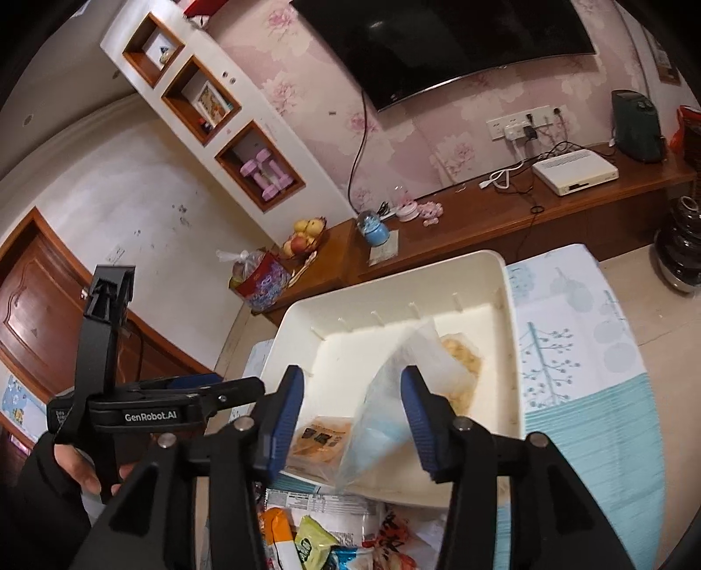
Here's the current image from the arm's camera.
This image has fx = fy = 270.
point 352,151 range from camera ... 105.3 centimetres.
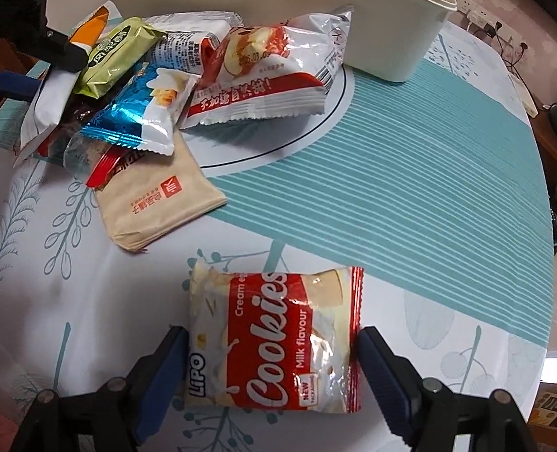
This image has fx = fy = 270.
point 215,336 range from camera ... 10.3 centimetres.
